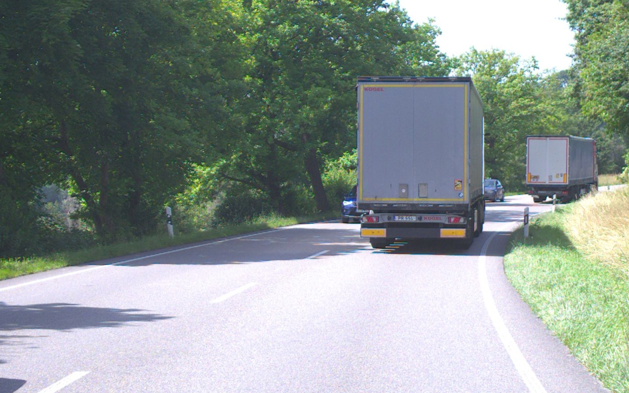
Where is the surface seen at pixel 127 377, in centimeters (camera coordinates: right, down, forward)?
(-151, 145, 1257)

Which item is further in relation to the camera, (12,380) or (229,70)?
(229,70)

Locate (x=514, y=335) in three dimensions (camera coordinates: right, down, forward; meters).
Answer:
(2.11, 1.46, 16.43)

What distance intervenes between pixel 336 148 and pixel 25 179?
123 feet

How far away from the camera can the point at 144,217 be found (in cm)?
4899

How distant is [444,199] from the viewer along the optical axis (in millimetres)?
34099

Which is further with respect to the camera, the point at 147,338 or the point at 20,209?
the point at 20,209

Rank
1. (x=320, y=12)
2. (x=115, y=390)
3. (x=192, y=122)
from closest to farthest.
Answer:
(x=115, y=390) < (x=192, y=122) < (x=320, y=12)

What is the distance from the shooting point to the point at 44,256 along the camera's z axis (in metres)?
30.5

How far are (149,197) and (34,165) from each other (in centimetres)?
932

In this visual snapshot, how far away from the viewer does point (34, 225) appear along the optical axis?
35.4 metres

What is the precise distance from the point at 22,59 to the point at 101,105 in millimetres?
9227

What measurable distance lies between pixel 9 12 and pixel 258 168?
1334 inches

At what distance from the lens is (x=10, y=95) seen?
33.6 meters

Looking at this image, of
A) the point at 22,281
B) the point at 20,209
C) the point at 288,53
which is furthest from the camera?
the point at 288,53

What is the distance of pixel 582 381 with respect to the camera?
41.2 ft

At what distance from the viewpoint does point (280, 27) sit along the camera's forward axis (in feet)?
204

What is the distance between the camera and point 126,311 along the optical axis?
753 inches

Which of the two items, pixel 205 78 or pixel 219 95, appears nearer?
pixel 219 95

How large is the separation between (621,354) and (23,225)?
23.1 meters

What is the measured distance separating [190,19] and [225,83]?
4523mm

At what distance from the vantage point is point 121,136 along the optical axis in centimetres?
4352

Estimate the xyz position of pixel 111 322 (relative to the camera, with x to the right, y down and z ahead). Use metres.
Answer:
(-2.30, 1.41, 17.66)
